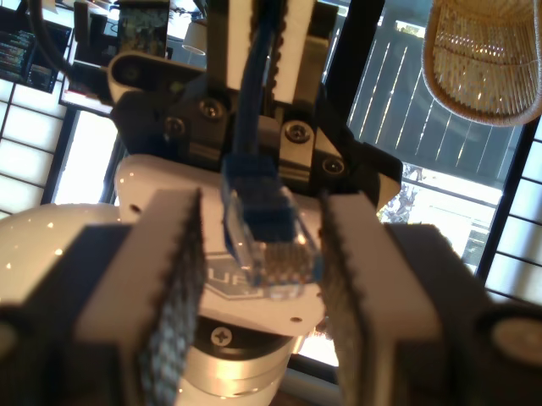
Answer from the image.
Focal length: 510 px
The real-world distance between the spot at pixel (396, 137) and the spot at pixel (415, 300) is approximately 2908mm.
distance from the spot at pixel (209, 88) to the spot at pixel (70, 173) is roughly 2723mm
Seen from the camera, the spot at pixel (429, 120) lies at a depth of 2799mm.
Comparing how far the spot at pixel (113, 342) and the spot at pixel (183, 148) are from the camera, the nearer is the spot at pixel (113, 342).
In this image, the depth of the spot at pixel (396, 137) is roughly 2876mm.
